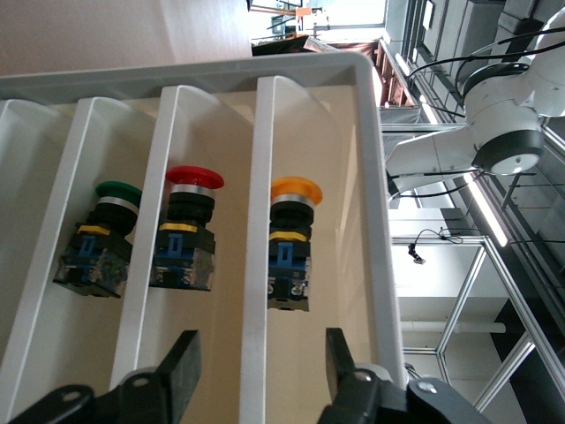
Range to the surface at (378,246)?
approx. 0.178 m
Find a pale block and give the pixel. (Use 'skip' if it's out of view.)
skip
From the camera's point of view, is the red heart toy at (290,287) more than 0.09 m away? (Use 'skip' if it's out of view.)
skip
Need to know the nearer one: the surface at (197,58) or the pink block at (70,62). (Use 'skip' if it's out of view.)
skip
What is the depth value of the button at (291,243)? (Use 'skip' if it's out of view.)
approx. 0.199 m
